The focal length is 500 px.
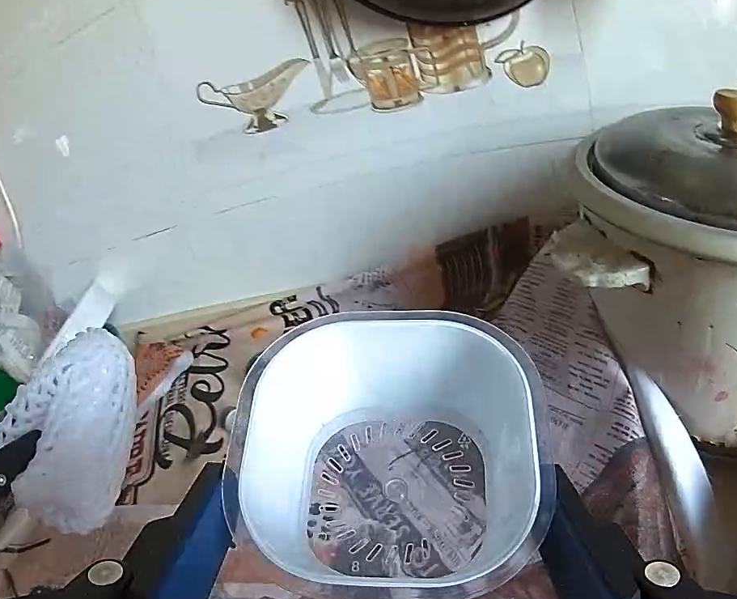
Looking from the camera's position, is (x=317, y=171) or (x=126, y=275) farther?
(x=126, y=275)

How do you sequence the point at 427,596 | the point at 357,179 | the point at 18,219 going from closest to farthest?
1. the point at 427,596
2. the point at 357,179
3. the point at 18,219

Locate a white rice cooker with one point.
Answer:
(733,283)

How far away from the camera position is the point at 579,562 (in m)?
0.072

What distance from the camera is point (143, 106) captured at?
502mm

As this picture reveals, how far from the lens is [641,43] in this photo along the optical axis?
1.291 ft

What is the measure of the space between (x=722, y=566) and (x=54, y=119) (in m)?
0.804

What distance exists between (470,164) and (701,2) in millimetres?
316

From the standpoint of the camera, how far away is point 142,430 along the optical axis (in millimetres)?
544

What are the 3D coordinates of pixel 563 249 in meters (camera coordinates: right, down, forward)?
(0.122, -0.033, 0.296)

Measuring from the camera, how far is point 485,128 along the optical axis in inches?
18.75

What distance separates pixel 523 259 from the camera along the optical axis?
536 mm

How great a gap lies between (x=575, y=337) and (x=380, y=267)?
0.283m

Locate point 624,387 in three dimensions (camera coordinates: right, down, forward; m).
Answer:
(0.172, 0.056, 0.301)

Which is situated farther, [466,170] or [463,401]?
[466,170]

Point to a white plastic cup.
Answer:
(393,429)

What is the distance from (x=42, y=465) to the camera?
0.178 meters

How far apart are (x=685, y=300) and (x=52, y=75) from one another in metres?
0.678

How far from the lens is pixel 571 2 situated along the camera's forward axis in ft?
1.268
